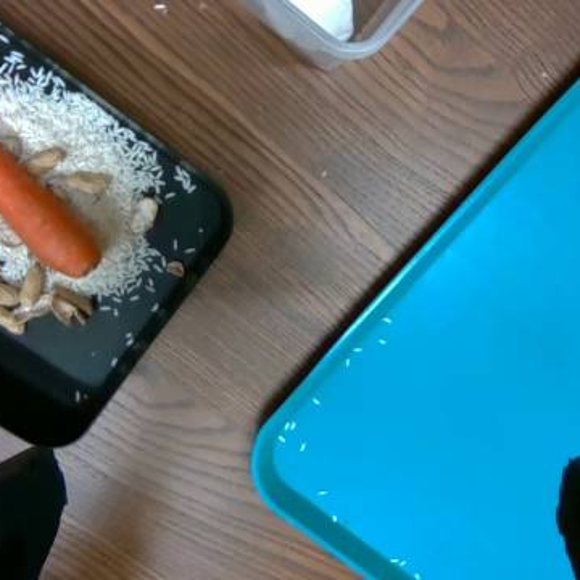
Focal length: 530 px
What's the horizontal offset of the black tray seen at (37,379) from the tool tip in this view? left by 17.3 cm
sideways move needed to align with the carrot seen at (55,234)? left by 13.7 cm
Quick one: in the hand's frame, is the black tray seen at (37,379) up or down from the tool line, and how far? down by 12.2 cm
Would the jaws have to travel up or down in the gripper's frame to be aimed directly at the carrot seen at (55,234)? down
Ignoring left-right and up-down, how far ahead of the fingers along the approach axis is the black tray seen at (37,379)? 19.9 cm
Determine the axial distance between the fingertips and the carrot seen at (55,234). 19.2 cm
